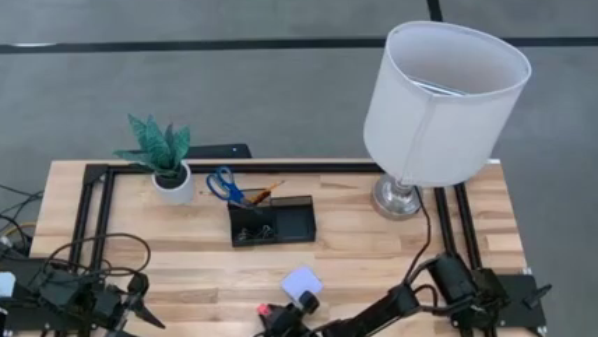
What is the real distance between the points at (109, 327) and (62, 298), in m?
0.114
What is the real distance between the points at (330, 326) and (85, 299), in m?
0.466
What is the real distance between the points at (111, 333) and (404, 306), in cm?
52.7
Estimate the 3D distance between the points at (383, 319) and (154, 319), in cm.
43.0
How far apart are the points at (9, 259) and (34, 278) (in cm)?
6.8
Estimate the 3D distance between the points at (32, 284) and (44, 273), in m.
0.085
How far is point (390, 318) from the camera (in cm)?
73.2
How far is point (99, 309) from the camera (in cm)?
78.4
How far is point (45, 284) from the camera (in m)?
0.775
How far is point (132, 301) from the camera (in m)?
0.872
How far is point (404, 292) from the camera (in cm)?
71.6
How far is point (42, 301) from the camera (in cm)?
82.0
